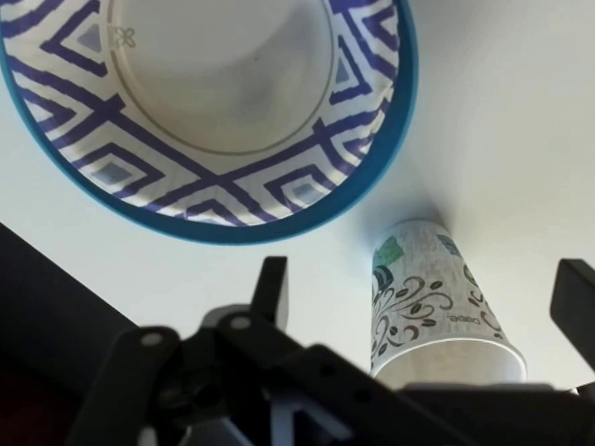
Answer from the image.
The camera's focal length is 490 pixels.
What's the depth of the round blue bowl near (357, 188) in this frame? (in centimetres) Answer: 24.7 cm.
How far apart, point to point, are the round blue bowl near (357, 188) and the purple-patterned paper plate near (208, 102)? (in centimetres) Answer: 8.3 cm.
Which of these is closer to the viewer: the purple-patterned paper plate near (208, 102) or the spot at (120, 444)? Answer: The spot at (120, 444).
